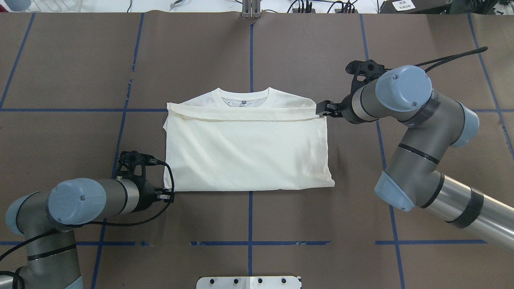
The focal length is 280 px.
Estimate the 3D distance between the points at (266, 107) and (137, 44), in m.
0.510
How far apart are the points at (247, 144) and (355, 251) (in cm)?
42.0
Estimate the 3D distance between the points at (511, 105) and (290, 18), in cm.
79.0
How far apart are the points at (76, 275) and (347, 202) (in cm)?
65.8
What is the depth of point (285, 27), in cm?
102.3
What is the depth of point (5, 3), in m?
1.095
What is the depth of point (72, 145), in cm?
85.2
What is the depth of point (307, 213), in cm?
78.7
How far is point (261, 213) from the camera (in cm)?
78.6
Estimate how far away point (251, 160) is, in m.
0.822
